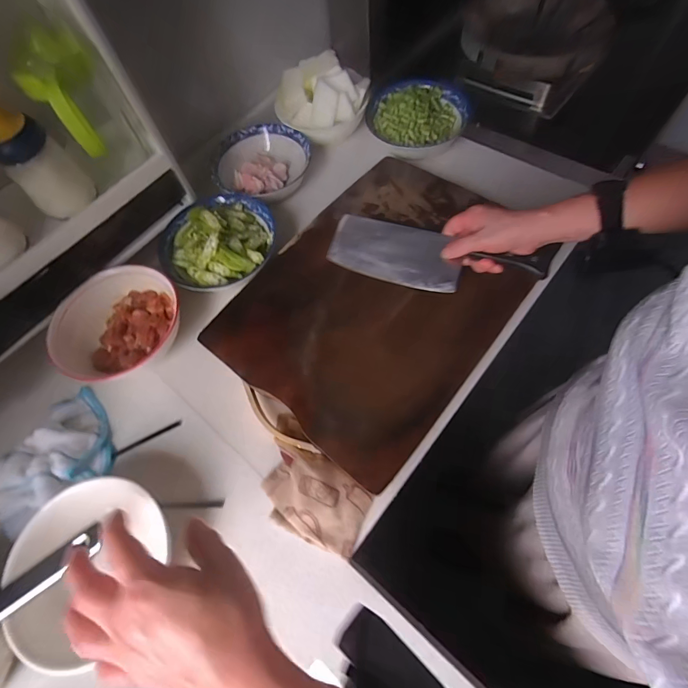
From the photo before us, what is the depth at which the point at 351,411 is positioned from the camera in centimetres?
43.7

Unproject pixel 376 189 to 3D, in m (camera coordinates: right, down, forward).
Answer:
(0.052, -0.248, 0.595)

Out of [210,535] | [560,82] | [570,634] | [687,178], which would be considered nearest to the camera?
[210,535]

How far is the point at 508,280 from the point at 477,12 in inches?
28.48

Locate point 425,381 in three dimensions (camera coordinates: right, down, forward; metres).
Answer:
(0.098, 0.045, 0.447)

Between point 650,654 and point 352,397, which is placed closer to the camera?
point 650,654

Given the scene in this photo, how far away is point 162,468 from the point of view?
1.494 ft

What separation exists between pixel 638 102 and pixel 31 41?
6.134ft

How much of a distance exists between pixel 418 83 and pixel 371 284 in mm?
476

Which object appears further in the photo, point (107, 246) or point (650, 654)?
point (107, 246)

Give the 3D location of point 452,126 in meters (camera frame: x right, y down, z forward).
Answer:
(0.194, -0.389, 0.663)

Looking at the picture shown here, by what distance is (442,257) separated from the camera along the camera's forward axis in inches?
19.16

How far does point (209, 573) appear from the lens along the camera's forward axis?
0.743 ft

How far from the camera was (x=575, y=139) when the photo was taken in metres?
1.467

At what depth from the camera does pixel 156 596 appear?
205 millimetres

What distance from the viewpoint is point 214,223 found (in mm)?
551

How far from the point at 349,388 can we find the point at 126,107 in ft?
1.514

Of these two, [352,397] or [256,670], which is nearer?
[256,670]

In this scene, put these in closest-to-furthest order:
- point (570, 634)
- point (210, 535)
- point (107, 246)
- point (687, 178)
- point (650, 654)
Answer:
point (650, 654) → point (210, 535) → point (687, 178) → point (570, 634) → point (107, 246)

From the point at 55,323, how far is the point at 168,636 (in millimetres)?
449

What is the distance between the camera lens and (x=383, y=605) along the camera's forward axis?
0.386 metres

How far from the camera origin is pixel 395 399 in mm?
440

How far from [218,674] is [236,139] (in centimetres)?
73.7
